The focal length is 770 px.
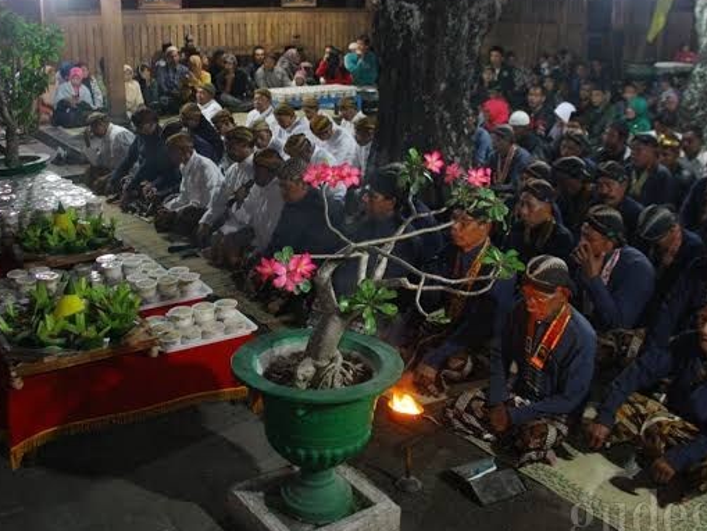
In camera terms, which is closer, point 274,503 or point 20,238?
point 274,503

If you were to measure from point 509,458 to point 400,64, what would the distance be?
197 inches

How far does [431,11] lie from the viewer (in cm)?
843

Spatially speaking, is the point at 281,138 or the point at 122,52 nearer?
the point at 281,138

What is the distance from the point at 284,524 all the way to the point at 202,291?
269cm

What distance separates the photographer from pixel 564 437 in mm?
5226

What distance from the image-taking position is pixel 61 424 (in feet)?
17.4

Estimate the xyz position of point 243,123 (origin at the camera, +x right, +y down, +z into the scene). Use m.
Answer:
(-2.35, -3.05, 16.41)

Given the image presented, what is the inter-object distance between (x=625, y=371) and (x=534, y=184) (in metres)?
1.92

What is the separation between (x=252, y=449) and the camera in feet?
17.8

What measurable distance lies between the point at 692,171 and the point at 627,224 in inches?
92.7

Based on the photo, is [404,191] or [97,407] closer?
[97,407]

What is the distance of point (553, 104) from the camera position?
14418 mm

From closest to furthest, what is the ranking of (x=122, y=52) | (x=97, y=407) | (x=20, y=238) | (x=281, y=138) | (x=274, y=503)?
(x=274, y=503) < (x=97, y=407) < (x=20, y=238) < (x=281, y=138) < (x=122, y=52)

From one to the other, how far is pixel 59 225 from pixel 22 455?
2.58 metres

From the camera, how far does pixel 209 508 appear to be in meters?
4.78

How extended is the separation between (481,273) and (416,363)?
3.01ft

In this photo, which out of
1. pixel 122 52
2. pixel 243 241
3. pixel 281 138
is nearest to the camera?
pixel 243 241

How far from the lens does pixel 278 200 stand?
850 cm

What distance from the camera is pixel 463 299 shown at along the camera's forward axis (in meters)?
6.14

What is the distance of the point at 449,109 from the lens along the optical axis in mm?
8736

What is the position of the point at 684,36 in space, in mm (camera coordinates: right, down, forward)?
(8286, -5732, 19401)

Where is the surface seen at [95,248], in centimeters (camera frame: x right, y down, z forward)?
(-237, -16, 703)
